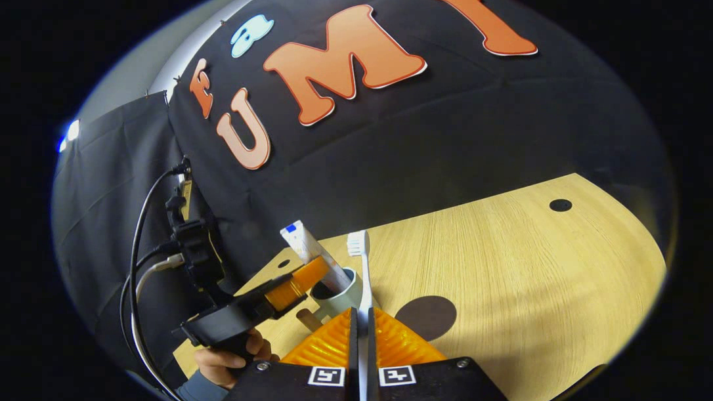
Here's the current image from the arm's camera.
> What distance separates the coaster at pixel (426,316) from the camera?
24.2 cm
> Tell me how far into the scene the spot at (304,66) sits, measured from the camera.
43.5 cm
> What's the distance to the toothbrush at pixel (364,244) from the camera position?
17.7 cm
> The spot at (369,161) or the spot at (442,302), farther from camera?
the spot at (369,161)
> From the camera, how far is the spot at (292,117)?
55.0 cm
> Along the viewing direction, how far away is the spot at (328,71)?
42.6 cm
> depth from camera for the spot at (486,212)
41.2 cm
